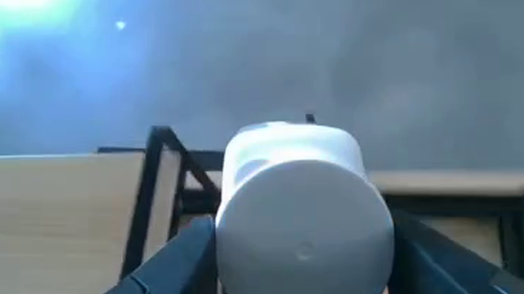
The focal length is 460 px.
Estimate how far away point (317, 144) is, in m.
0.110
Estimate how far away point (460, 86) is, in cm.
140.9
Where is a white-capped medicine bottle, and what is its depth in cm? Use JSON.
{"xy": [306, 233], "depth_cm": 9.6}
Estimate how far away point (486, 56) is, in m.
1.439
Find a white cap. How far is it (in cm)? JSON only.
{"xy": [220, 254], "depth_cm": 9.7}
